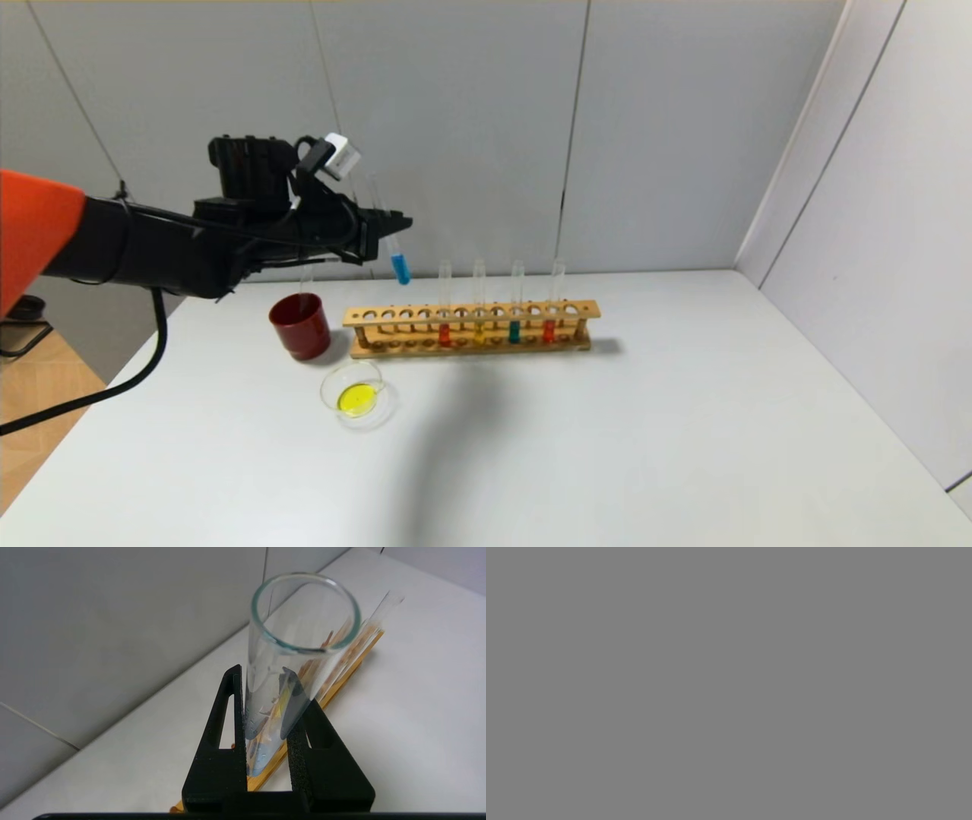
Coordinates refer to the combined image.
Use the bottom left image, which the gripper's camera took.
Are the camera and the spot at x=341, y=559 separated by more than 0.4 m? Yep.
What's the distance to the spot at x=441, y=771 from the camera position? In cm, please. Roughly 34.1 cm.
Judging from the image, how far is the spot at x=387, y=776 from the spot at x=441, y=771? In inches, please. Roughly 3.1 in.
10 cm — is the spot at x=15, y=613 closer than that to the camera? Nope.
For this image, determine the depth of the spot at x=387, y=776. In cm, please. Roughly 33.8 cm.
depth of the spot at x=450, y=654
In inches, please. Roughly 18.2 in.
